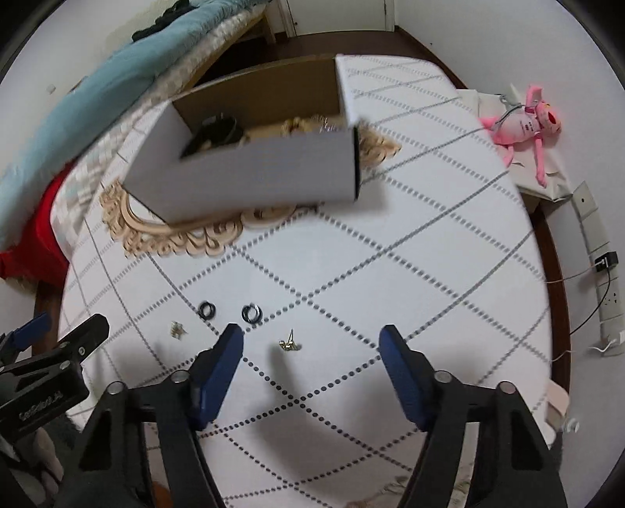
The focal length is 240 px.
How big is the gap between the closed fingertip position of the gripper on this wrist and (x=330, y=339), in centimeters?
2.2

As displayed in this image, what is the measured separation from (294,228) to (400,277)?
0.083m

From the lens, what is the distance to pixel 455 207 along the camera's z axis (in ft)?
0.526

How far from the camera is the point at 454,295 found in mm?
140

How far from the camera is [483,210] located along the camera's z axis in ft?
0.508

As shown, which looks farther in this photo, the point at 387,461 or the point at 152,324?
the point at 152,324

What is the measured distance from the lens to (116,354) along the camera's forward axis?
0.165 m

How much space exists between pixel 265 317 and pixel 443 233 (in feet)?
0.459

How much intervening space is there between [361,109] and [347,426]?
0.283 metres

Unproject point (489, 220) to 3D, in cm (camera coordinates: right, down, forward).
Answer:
(14.3, -3.6, 15.1)

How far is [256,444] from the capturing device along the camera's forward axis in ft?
0.417

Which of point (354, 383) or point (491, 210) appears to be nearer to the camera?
point (354, 383)

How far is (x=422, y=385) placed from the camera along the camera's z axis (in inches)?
2.68

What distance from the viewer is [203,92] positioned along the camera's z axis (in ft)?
0.575

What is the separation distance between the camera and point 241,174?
0.145 m

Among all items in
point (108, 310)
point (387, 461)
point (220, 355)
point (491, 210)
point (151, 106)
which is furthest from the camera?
point (151, 106)

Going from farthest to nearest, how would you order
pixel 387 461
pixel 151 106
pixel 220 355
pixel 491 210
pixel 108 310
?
pixel 151 106 → pixel 108 310 → pixel 491 210 → pixel 387 461 → pixel 220 355

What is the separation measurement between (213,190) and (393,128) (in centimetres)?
17.5

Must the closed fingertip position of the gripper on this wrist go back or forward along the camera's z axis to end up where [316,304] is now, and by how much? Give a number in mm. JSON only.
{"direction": "forward", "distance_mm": 25}

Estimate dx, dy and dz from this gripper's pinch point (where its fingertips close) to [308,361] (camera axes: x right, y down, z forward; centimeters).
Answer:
(-0.2, 2.3, 1.3)

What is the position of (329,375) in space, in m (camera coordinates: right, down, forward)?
(0.012, 0.067, 0.138)

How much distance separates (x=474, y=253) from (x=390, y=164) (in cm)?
9.9

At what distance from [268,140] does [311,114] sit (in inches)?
5.14

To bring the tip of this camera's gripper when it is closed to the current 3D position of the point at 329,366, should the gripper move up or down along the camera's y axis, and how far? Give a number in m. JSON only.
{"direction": "down", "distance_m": 0.026}

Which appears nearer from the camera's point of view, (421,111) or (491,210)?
(491,210)

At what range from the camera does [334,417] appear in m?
0.128

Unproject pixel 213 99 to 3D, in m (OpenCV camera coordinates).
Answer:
(-0.098, -0.167, 0.185)
